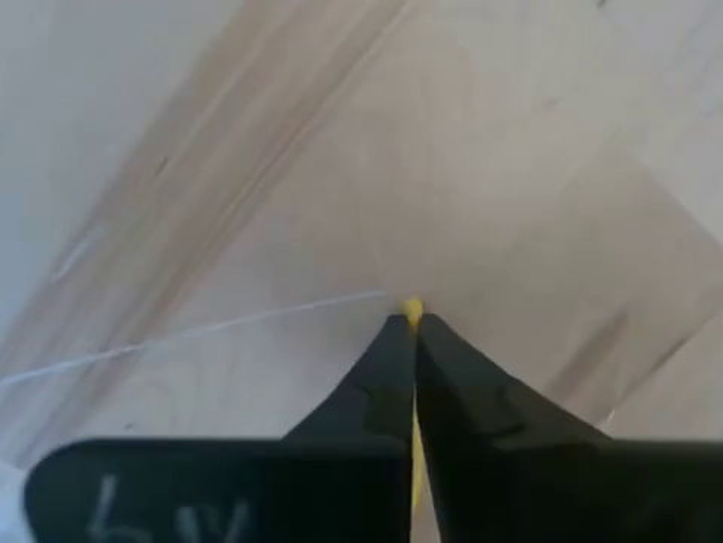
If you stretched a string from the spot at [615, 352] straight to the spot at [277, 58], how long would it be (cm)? 8.1 cm
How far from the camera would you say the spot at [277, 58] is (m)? 0.075 m
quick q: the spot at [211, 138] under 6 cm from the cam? no
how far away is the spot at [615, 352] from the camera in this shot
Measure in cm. 9.5 cm
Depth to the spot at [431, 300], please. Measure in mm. 90 mm
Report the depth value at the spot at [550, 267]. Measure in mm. 88 mm
